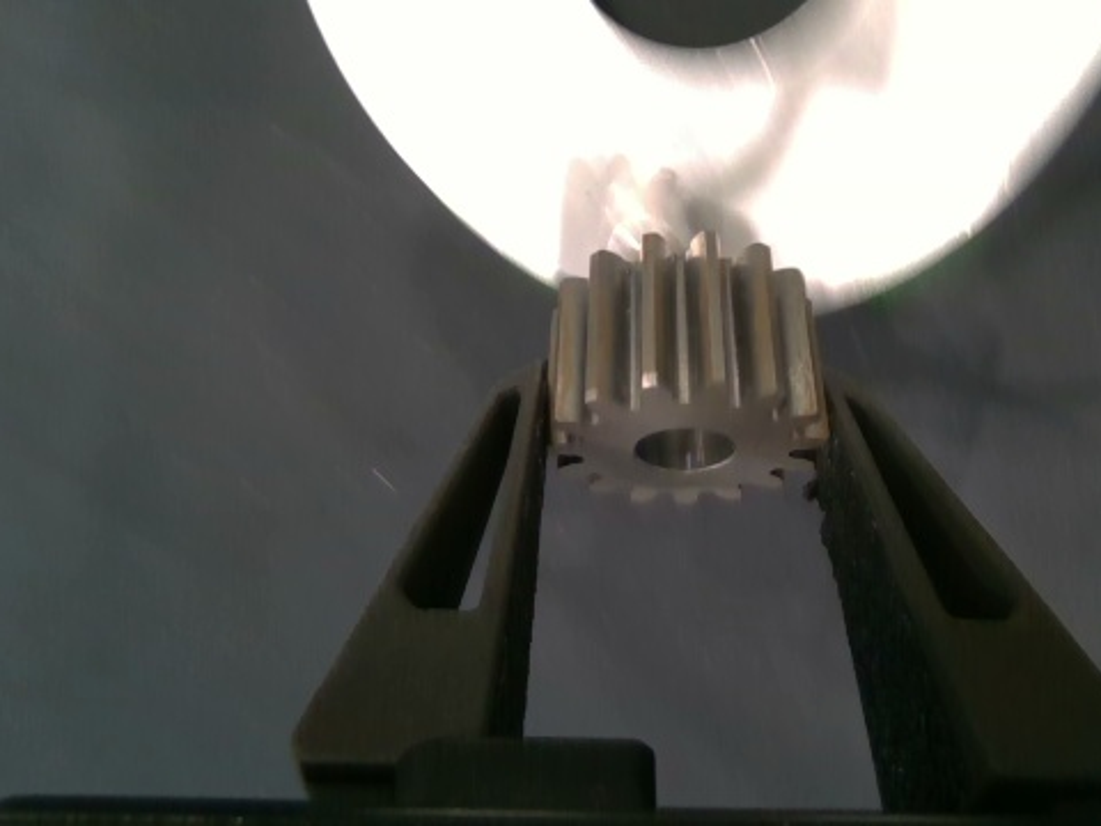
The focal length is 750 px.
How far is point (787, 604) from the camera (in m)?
0.191
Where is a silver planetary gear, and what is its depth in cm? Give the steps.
Position in the image: (689, 416)
Edge pixels: (549, 373), (817, 362)
Size in the image = √((817 − 549)² + (373 − 362)²) = 268 px
Actual size ≈ 3.9 cm
Distance from the camera = focal length × actual size ÷ size in the image = 750 × 3.9 ÷ 268 = 10.9 cm
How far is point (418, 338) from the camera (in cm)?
16.3
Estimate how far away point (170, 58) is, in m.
0.140
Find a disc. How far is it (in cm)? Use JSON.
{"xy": [836, 138], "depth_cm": 13.5}
